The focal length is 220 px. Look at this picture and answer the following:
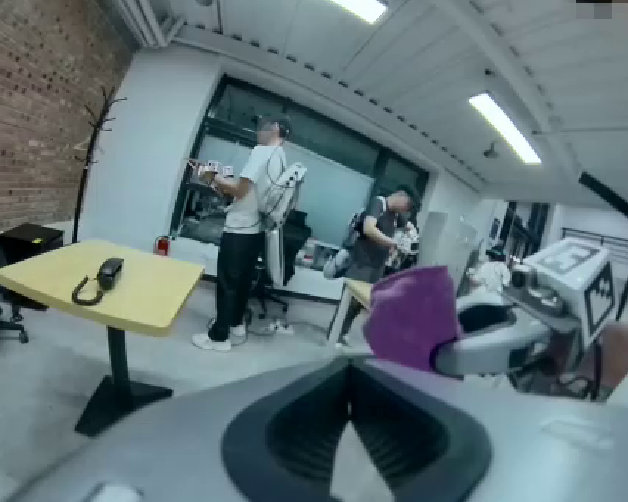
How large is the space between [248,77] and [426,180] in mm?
3160

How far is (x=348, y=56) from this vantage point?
1.877 metres

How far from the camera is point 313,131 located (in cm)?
296.0

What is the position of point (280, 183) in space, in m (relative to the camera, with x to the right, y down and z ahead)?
(-0.215, -0.430, 1.390)

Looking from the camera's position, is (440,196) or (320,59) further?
(440,196)

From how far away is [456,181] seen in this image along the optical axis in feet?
10.849

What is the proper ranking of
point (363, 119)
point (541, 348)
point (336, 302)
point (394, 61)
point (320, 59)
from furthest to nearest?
point (336, 302) → point (363, 119) → point (320, 59) → point (394, 61) → point (541, 348)

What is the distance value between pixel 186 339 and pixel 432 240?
3.189 metres

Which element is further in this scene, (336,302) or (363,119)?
(336,302)

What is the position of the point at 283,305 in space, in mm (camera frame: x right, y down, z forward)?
(-360, 636, 2573)

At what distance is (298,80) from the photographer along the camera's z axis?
92.58 inches

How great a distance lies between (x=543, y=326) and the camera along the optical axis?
0.117 metres

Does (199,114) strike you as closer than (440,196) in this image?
Yes

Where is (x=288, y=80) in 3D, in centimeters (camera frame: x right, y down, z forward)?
(-37.3, -210.7, 237.8)

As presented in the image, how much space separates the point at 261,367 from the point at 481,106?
2.730m

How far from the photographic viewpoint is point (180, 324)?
171.3 cm

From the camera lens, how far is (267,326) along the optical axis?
6.936 feet

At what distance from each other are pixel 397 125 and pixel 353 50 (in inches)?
51.23

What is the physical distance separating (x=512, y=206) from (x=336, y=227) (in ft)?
14.319

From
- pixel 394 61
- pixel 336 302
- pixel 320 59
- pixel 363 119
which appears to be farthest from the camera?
pixel 336 302

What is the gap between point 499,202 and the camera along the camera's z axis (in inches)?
145.94

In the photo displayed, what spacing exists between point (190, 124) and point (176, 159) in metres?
0.441

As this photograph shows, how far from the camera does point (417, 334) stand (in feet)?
0.474
